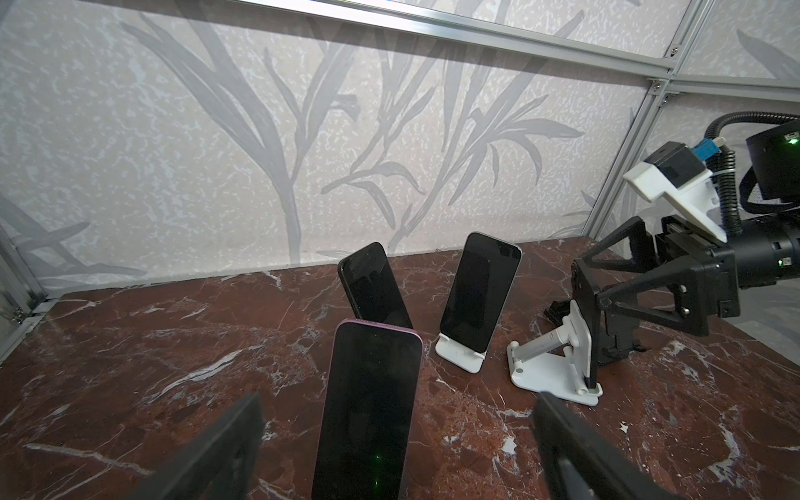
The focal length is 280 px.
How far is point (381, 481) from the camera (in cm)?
22.1
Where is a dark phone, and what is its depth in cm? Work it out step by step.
Position in the image: (490, 257)
Opposite edges: (460, 342), (497, 239)
Size in pixels = sqrt((497 - 460)^2 + (342 - 239)^2) = 109 px
Real size: about 14.3 cm
Depth = focal length * real size / size in pixels = 280 * 14.3 / 109 = 36.7 cm
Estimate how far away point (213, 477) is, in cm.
7.2
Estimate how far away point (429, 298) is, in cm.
50.1
